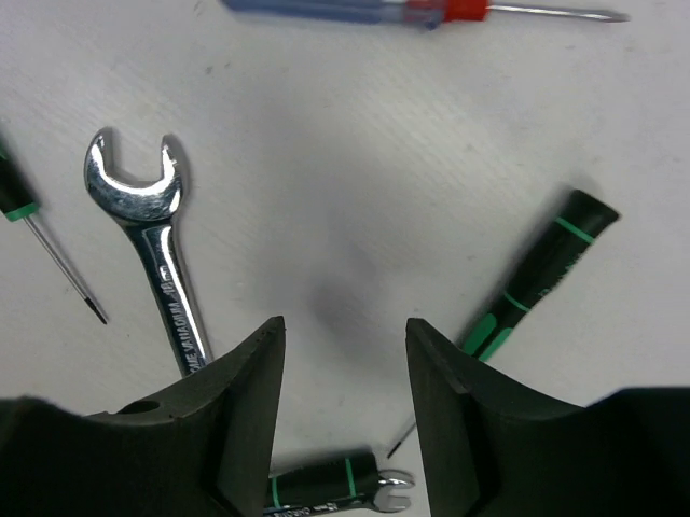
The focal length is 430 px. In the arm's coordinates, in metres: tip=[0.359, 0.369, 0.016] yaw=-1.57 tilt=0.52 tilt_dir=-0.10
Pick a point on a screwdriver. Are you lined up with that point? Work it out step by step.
Screwdriver: at (585, 215)
Going straight down, the gripper lands at: (341, 294)
Gap right in the picture ≈ 0.095 m
Gap up in the picture ≈ 0.033 m
Picture right, in the arm's axes = (cos(yaw), sin(yaw)) = (cos(-1.57), sin(-1.57)) = (0.001, -1.000)
Picture up, in the arm's axes = (-sin(yaw), cos(yaw)) = (1.000, 0.001)
Move = gap right × picture right + gap up × picture up = 0.095 × (0.001, -1.000) + 0.033 × (1.000, 0.001) = (0.033, -0.095) m
Goal = tip + move = (0.359, 0.369) + (0.033, -0.095) = (0.392, 0.274) m
Distance to move = √(0.033² + (-0.095)²) = 0.101 m
Lined up (within 0.02 m)? 0.101 ≥ 0.02, so no
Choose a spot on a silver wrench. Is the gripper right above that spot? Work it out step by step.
Silver wrench: at (145, 209)
Going straight down, the gripper lands at: (341, 294)
Gap right in the picture ≈ -0.071 m
Gap up in the picture ≈ 0.038 m
Picture right, in the arm's axes = (cos(yaw), sin(yaw)) = (cos(-1.57), sin(-1.57)) = (0.001, -1.000)
Picture up, in the arm's axes = (-sin(yaw), cos(yaw)) = (1.000, 0.001)
Move = gap right × picture right + gap up × picture up = -0.071 × (0.001, -1.000) + 0.038 × (1.000, 0.001) = (0.038, 0.071) m
Goal = tip + move = (0.359, 0.369) + (0.038, 0.071) = (0.397, 0.440) m
Distance to move = √(0.038² + 0.071²) = 0.081 m
Lined up (within 0.02 m)? 0.081 ≥ 0.02, so no
